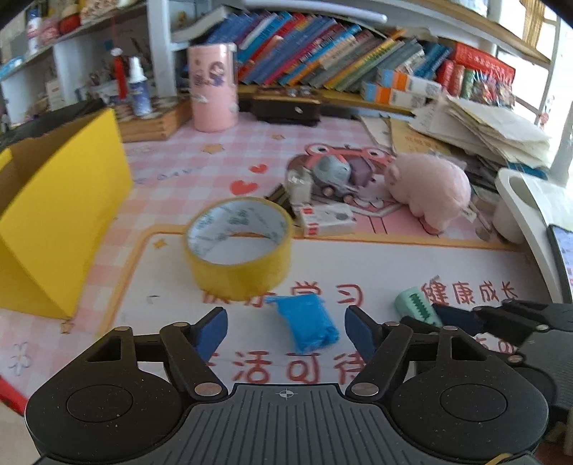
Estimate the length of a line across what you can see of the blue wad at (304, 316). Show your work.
Actual size ≈ 2.9 cm
Endpoints: (288, 327), (323, 304)
Size in pixels = √((323 - 288)² + (327 - 304)²) = 42 px
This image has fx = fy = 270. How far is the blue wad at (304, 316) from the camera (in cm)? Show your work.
Distance = focal length · actual size / size in pixels = 270 · 2.9 / 42 = 18.6 cm
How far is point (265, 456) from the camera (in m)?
0.04
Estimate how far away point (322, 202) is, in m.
0.30
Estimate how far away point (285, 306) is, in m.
0.18
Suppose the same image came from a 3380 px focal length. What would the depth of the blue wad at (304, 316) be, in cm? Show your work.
Distance = focal length · actual size / size in pixels = 3380 · 2.9 / 42 = 233.4 cm
